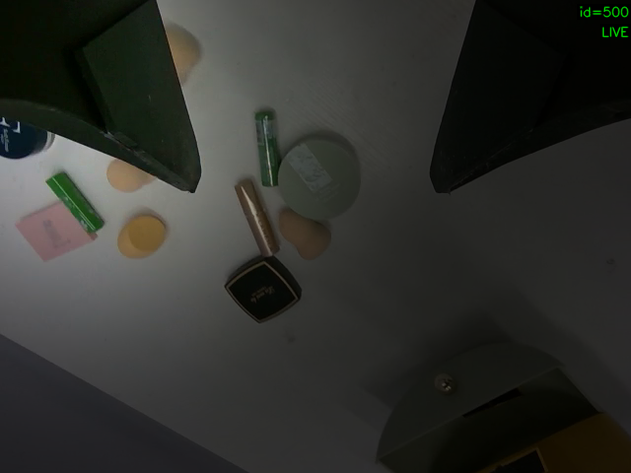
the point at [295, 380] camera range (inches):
19.7
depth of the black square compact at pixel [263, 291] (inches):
16.6
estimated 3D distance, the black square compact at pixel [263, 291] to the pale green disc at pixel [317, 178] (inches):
5.6
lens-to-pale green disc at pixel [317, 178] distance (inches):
13.9
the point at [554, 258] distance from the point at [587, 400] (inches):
5.6
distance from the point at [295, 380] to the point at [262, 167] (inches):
11.3
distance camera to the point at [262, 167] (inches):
14.3
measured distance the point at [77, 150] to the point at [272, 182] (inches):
8.0
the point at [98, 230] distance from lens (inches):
16.3
